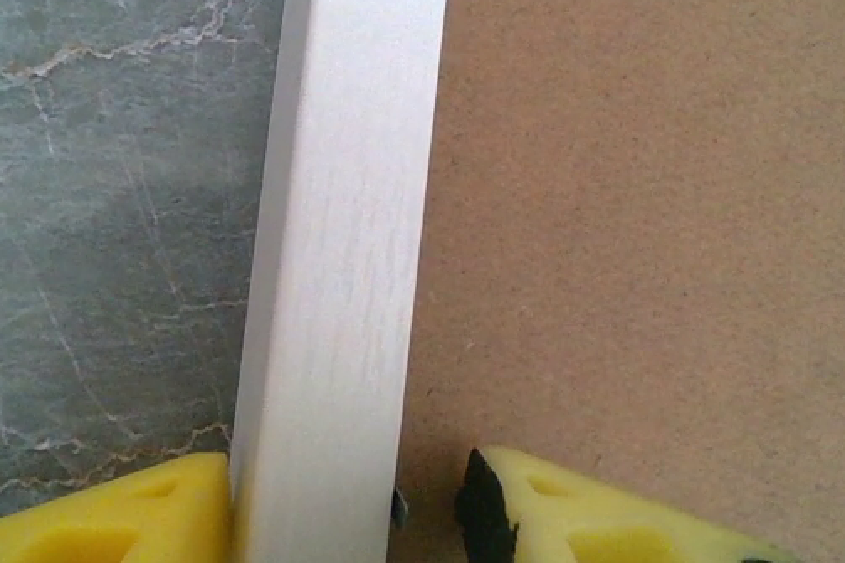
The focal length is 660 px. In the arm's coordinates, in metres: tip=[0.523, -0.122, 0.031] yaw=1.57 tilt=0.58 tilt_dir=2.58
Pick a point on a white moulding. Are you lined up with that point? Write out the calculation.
White moulding: at (320, 394)
Where the gripper would land: (356, 490)
Offset right in the picture ≈ -0.008 m
Offset up in the picture ≈ 0.016 m
Picture right, in the arm's axes = (cos(yaw), sin(yaw)) = (cos(1.57), sin(1.57)) = (0.001, 1.000)
Picture up, in the arm's axes = (-sin(yaw), cos(yaw)) = (-1.000, 0.001)
Move = offset right · picture right + offset up · picture up = -0.008 · (0.001, 1.000) + 0.016 · (-1.000, 0.001) = (-0.016, -0.008) m
Target = tip + move = (0.523, -0.122) + (-0.016, -0.008) = (0.507, -0.130) m
Length of the move = √((-0.016)² + (-0.008)²) = 0.018 m
Lined up (within 0.02 m)? 0.018 < 0.02, so yes
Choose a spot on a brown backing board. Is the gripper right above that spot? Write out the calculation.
Brown backing board: at (656, 298)
Where the gripper would land: (356, 490)
Offset right in the picture ≈ 0.057 m
Offset up in the picture ≈ 0.025 m
Picture right, in the arm's axes = (cos(yaw), sin(yaw)) = (cos(1.57), sin(1.57)) = (0.001, 1.000)
Picture up, in the arm's axes = (-sin(yaw), cos(yaw)) = (-1.000, 0.001)
Move = offset right · picture right + offset up · picture up = 0.057 · (0.001, 1.000) + 0.025 · (-1.000, 0.001) = (-0.025, 0.057) m
Target = tip + move = (0.523, -0.122) + (-0.025, 0.057) = (0.498, -0.065) m
Length of the move = √((-0.025)² + 0.057²) = 0.062 m
Lined up (within 0.02 m)? 0.062 ≥ 0.02, so no
